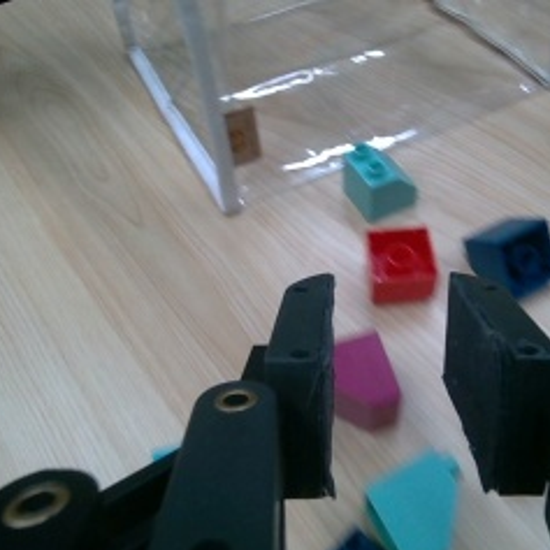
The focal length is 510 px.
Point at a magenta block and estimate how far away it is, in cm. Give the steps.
Position in the image: (367, 388)
Edges: (367, 333), (367, 428)
Size in the image = 428 − 333 = 95 px
Actual size ≈ 3.9 cm
Depth = focal length × actual size / size in the image = 510 × 3.9 / 95 = 20.9 cm
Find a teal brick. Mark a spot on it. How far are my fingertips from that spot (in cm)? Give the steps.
Where the fingertips would meet: at (387, 317), depth ≈ 11.2 cm
Teal brick: at (379, 191), depth ≈ 27.1 cm
Ahead = object depth − fingertip depth = 27.1 − 11.2 = 15.9 cm
Right of the fingertips ≈ 0.9 cm
Down from the fingertips ≈ -5.6 cm
Distance = √(ahead² + right² + down²) = √(15.9² + 0.9² + (-5.6)²) = 16.9 cm
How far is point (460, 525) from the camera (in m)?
0.193
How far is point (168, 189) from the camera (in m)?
0.300
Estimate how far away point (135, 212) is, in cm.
29.0
